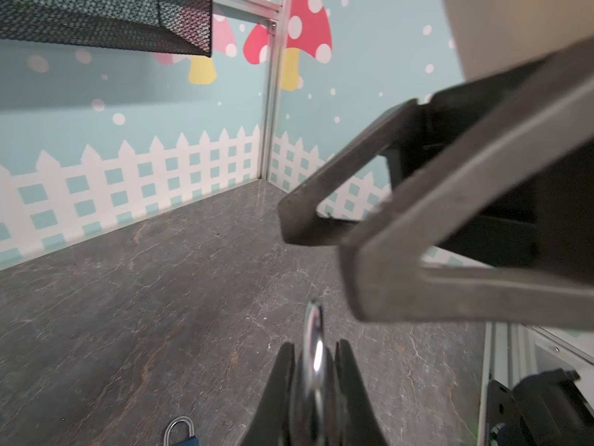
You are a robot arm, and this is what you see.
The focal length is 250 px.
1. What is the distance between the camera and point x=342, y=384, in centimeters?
approximately 7.1 centimeters
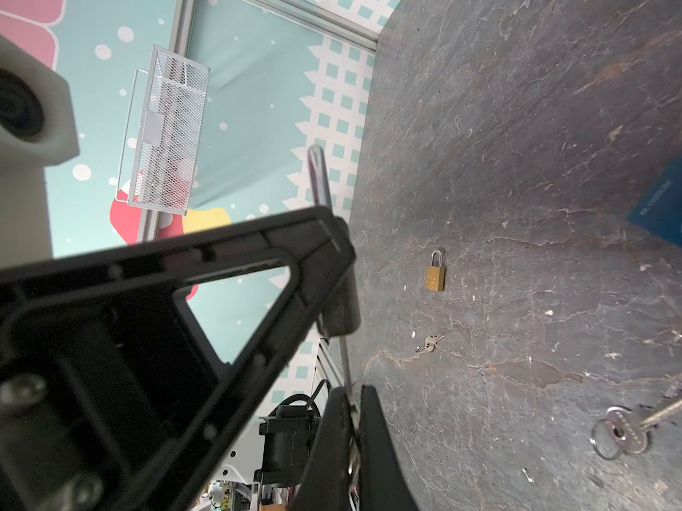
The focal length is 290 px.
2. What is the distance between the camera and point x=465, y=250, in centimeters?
approximately 27.8 centimeters
